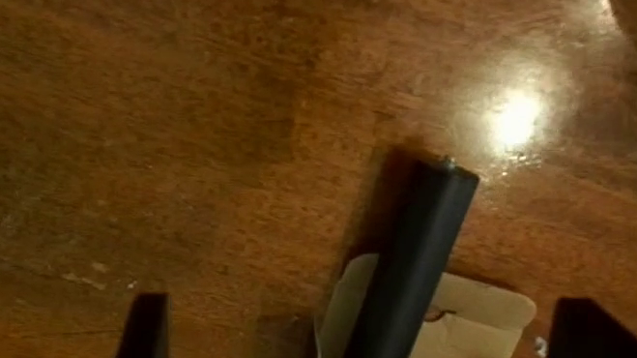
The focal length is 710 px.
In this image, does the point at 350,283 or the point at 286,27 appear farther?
the point at 350,283

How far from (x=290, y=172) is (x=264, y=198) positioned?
0.016 meters

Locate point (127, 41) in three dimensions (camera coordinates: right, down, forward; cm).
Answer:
(-7.7, -5.5, 28.3)

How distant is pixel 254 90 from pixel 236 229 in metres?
0.060

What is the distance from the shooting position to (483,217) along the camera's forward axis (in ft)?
1.025

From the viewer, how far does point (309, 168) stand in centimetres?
30.1

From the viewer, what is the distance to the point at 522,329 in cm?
32.4

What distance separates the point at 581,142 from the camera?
1.014 ft

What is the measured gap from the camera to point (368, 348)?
0.288 metres

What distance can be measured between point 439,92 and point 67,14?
152mm

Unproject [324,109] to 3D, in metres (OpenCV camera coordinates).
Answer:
(0.002, -0.028, 0.296)

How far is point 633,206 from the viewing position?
31.7 centimetres

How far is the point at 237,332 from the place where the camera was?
31.5cm

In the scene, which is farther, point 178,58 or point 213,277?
point 213,277

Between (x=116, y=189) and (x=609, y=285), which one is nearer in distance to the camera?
(x=116, y=189)

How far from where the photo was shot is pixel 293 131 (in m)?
0.297

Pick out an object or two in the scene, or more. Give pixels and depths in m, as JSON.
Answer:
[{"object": "black bar", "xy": [404, 302], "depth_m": 0.282}]

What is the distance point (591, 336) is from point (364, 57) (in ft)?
0.556
